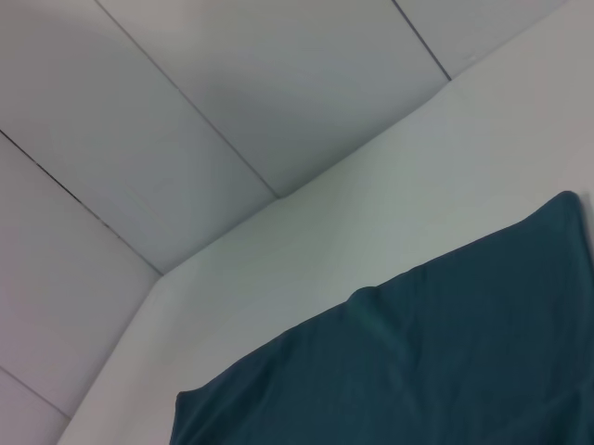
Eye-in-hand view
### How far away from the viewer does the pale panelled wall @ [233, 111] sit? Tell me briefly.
Roughly 994 mm from the viewpoint.

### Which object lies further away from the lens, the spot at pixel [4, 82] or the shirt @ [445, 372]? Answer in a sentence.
It would be the spot at pixel [4, 82].

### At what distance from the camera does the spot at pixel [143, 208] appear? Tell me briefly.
About 1198 mm from the camera.

